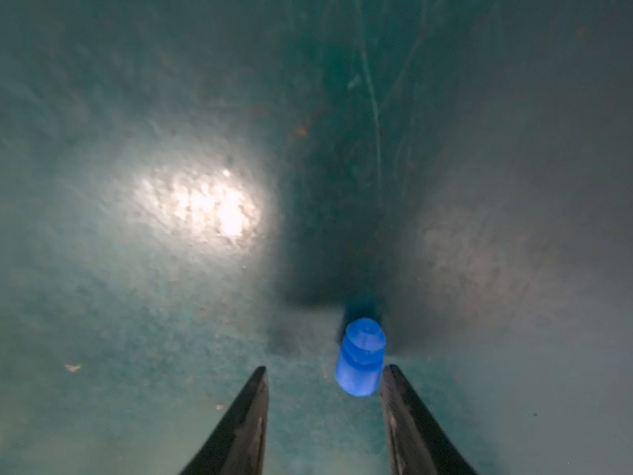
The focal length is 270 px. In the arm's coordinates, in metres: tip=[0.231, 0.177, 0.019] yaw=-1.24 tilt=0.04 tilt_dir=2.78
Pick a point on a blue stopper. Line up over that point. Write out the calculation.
Blue stopper: pixel (362, 350)
Going straight down, the gripper lands at: (325, 359)
Error right in the image ≈ 0.012 m
Error up in the image ≈ 0.017 m
Image right, in the arm's axes = (cos(yaw), sin(yaw)) = (cos(-1.24), sin(-1.24)) = (0.325, -0.946)
Image up, in the arm's axes = (-sin(yaw), cos(yaw)) = (0.946, 0.325)
Move = error right × image right + error up × image up = 0.012 × (0.325, -0.946) + 0.017 × (0.946, 0.325) = (0.020, -0.006) m
Target = tip + move = (0.231, 0.177) + (0.020, -0.006) = (0.251, 0.171) m
Length of the move = √(0.020² + (-0.006)²) = 0.021 m
Already lined up (within 0.02 m)? 0.021 ≥ 0.02, so no
